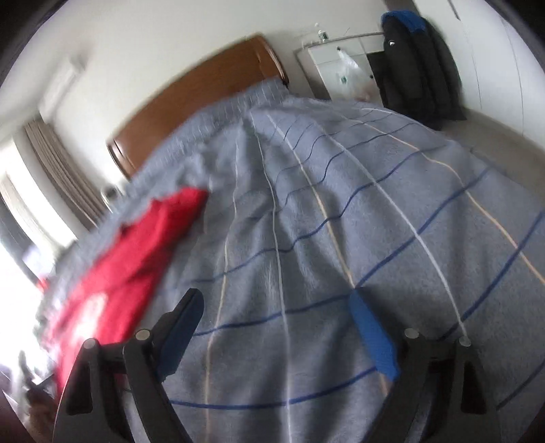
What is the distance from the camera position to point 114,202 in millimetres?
1770

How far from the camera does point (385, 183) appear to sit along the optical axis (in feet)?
0.436

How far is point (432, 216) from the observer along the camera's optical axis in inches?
3.74

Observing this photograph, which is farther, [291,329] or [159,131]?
[159,131]

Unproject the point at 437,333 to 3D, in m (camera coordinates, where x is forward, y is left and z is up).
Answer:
(0.061, -0.069, -0.043)

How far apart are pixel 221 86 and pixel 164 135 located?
2.087 ft

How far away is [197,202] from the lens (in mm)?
278

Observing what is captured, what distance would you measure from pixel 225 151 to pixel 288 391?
1.488 ft

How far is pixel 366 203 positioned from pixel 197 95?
1742 millimetres

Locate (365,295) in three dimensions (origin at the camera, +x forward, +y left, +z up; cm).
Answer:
(9.2, -4.4, -3.1)

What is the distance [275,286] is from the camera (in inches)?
5.16

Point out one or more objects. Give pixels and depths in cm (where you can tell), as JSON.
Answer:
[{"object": "white cabinet", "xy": [340, 65], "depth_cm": 100.3}, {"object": "bedspread", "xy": [340, 222], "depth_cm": 13.8}, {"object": "sweater", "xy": [122, 259], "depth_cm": 28.8}, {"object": "dark jacket", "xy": [419, 65]}]

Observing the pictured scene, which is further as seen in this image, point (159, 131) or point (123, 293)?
point (159, 131)

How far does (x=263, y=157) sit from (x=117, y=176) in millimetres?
2313

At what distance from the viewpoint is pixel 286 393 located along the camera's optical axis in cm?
7.8

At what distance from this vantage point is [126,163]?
1.600 metres

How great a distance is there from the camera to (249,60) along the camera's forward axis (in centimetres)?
121.0

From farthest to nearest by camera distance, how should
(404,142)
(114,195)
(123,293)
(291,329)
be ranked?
(114,195)
(123,293)
(404,142)
(291,329)
